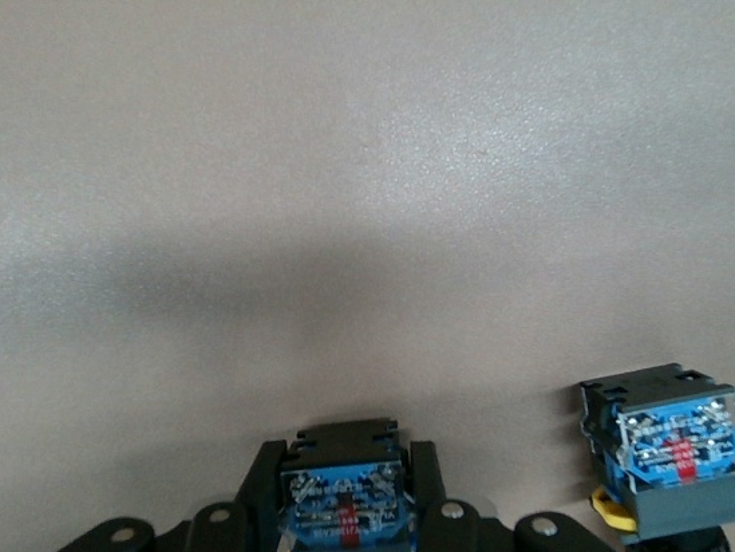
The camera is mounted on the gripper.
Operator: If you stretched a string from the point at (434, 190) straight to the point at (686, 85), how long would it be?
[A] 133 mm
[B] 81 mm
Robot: [B]
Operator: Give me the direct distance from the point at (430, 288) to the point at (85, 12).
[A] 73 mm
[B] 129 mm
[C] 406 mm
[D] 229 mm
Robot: [B]
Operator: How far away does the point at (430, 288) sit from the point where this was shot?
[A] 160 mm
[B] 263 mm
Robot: [A]
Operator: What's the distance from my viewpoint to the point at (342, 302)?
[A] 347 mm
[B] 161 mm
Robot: [B]
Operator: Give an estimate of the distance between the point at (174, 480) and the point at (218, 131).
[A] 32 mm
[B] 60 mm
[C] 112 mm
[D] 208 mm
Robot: [C]
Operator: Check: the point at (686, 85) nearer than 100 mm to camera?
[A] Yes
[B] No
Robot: [B]
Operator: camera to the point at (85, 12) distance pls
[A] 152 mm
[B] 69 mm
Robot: [A]
